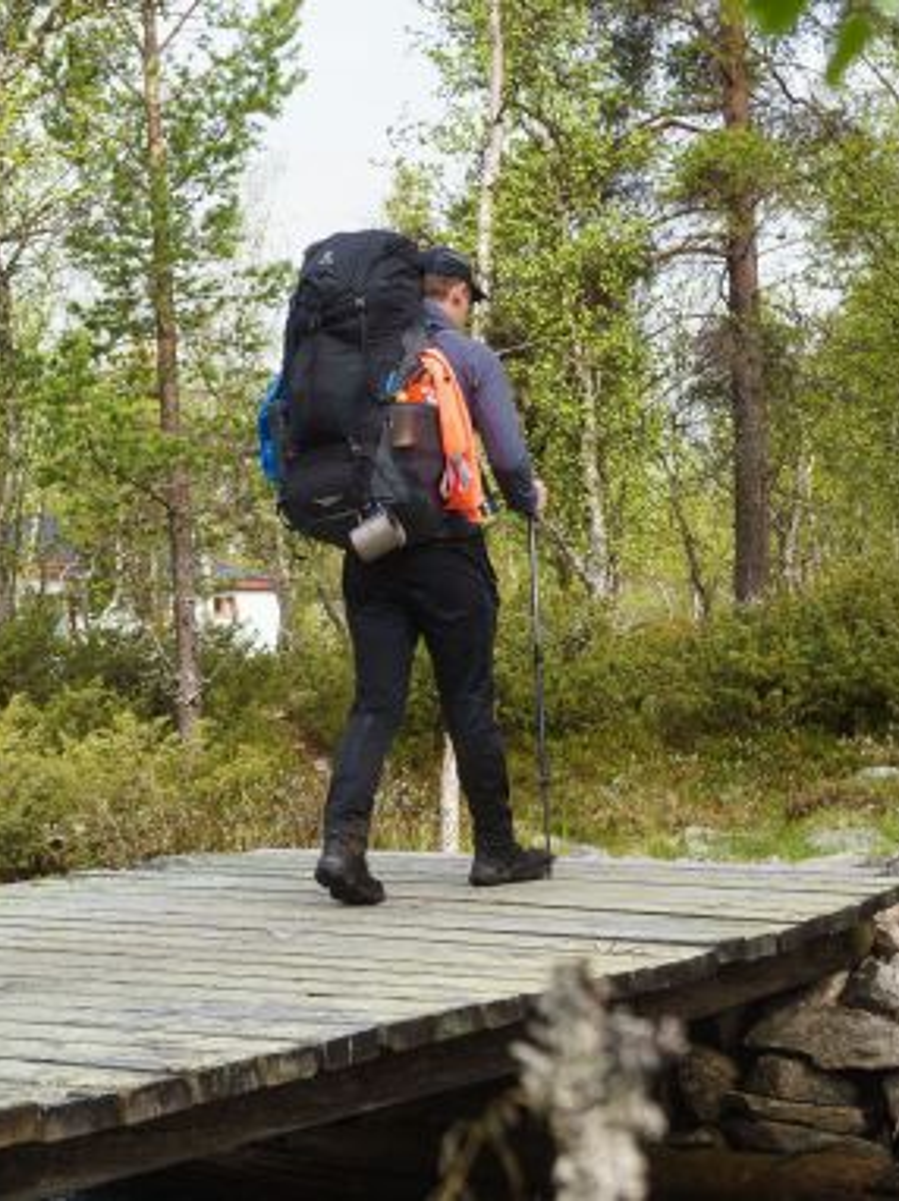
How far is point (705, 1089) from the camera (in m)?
8.039
